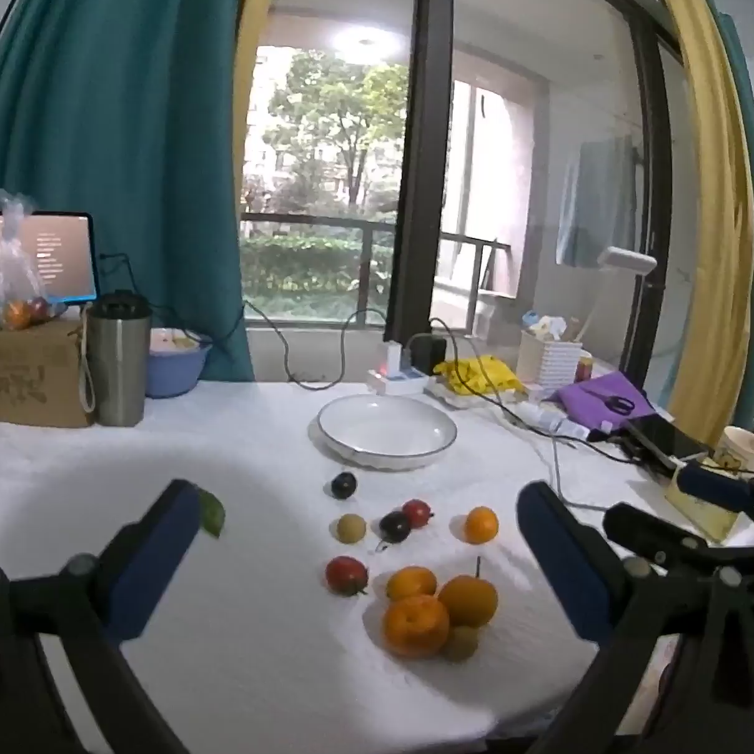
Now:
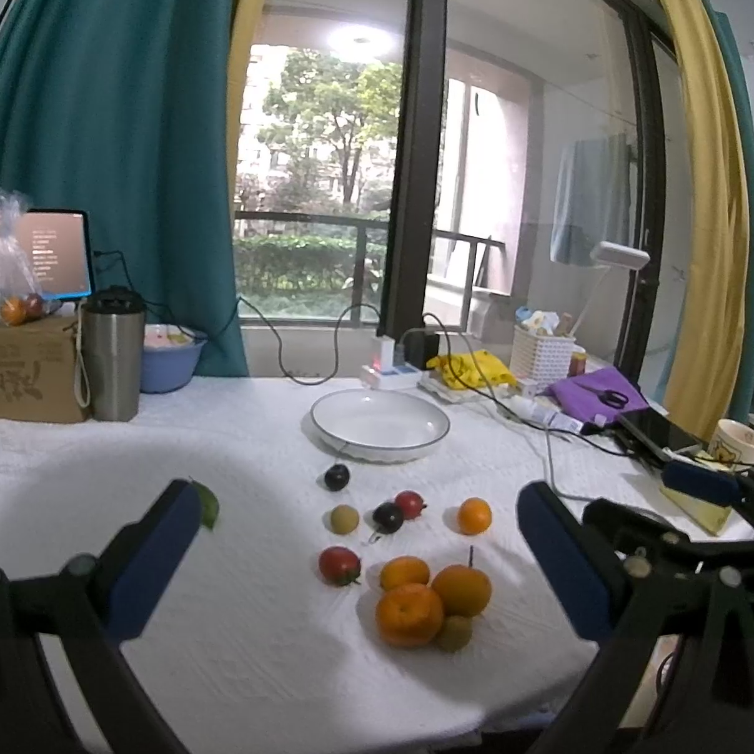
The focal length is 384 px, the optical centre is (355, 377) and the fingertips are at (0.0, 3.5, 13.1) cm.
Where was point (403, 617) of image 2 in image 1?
[410, 627]
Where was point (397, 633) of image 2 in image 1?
[404, 643]
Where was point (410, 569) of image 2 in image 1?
[417, 579]
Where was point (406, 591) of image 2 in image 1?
[414, 601]
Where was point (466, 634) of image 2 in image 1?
[473, 645]
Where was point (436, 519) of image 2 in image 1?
[444, 528]
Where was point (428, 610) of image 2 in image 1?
[435, 620]
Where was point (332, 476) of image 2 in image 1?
[339, 484]
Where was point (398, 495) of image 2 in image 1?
[406, 503]
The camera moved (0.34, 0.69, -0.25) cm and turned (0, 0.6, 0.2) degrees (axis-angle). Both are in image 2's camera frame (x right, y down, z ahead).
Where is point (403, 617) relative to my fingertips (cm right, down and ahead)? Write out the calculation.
In image 1: (410, 627)
Lens distortion: too large to triangulate
Depth ≈ 20.0 cm
Right of the camera ≈ 2.9 cm
Down from the camera ≈ 14.7 cm
From the fingertips = (right, down, depth) − fingertips = (2.9, 14.7, 20.0) − (0.0, 3.5, 13.1) = (2.9, 11.2, 6.9) cm
Between the fingers? no
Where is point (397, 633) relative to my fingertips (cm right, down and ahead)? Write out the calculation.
In image 1: (404, 643)
Lens distortion: too large to triangulate
Depth ≈ 19.6 cm
Right of the camera ≈ 2.6 cm
Down from the camera ≈ 15.7 cm
From the fingertips = (right, down, depth) − fingertips = (2.6, 15.7, 19.6) − (0.0, 3.5, 13.1) = (2.6, 12.2, 6.5) cm
Between the fingers? no
